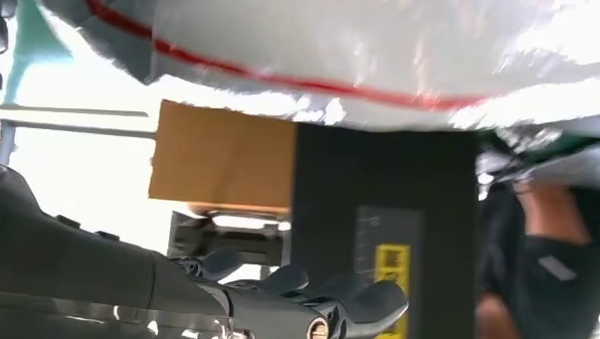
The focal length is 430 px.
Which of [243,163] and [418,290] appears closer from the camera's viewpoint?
[418,290]

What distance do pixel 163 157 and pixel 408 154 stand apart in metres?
0.278

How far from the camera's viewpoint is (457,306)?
0.315 m

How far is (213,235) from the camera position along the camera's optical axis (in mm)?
531

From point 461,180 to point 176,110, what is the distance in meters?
0.311

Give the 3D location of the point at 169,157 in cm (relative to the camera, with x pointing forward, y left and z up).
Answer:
(47.7, 14.6, 1.3)

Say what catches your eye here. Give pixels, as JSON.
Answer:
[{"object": "package", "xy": [425, 20]}]

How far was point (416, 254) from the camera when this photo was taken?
32.1 cm

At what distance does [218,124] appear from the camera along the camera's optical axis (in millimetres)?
471

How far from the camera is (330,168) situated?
0.332 m

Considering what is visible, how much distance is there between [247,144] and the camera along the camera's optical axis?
1.523 ft

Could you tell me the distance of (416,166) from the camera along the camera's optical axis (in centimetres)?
33.2

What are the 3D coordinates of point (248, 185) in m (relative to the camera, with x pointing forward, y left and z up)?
(0.461, 0.056, -0.017)

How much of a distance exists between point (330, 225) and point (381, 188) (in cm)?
4.8

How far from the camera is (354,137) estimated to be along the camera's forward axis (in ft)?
1.099

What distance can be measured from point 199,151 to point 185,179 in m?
0.035

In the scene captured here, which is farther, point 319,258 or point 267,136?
point 267,136
